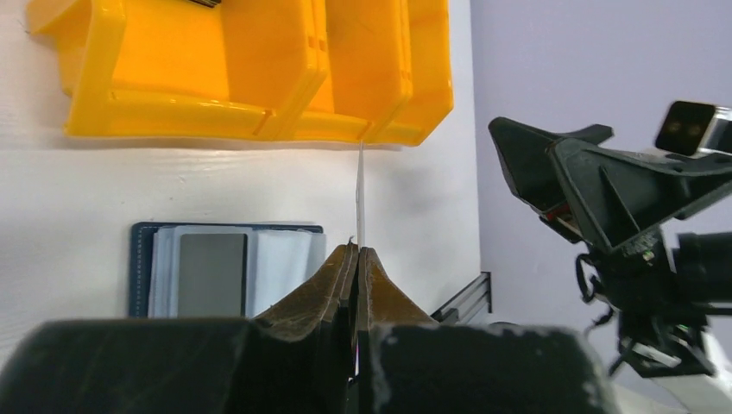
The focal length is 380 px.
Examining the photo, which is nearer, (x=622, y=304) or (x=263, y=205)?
(x=263, y=205)

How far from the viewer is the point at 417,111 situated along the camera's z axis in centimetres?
43.6

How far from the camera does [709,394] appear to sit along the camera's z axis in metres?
0.339

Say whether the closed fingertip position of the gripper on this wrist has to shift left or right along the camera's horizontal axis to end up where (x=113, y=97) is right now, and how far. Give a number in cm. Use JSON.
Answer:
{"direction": "left", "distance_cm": 11.1}

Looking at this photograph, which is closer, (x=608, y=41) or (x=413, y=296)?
(x=413, y=296)

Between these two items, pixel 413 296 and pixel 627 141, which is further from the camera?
pixel 627 141

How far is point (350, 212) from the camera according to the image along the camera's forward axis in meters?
0.398

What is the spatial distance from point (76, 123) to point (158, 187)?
69 millimetres

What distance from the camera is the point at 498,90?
2.482ft

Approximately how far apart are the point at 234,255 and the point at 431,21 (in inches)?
13.28

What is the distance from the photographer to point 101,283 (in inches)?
8.02

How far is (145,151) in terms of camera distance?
0.223 metres

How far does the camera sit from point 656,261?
0.295 m

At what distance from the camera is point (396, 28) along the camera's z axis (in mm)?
325

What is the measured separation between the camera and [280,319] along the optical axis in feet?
0.245

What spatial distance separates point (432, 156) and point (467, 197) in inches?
6.74

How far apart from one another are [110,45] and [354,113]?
22.6 centimetres

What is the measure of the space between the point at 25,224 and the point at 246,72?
0.151 m

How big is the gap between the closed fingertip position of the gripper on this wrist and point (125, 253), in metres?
0.151

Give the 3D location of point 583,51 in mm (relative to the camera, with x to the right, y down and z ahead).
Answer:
(385, -290, 671)

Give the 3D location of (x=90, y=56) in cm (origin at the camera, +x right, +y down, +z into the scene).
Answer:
(-11.2, -6.2, 14.8)

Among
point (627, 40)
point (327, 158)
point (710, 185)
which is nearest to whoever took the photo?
point (710, 185)

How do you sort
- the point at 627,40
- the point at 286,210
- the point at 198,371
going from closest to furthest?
the point at 198,371
the point at 286,210
the point at 627,40

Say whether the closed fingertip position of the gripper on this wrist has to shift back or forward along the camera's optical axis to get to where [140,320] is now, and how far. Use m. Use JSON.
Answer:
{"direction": "back", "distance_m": 0.116}

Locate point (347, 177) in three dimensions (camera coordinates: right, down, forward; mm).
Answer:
(-25, -36, 393)

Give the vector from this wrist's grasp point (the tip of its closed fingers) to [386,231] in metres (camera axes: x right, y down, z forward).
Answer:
(0.023, 0.008, 0.311)
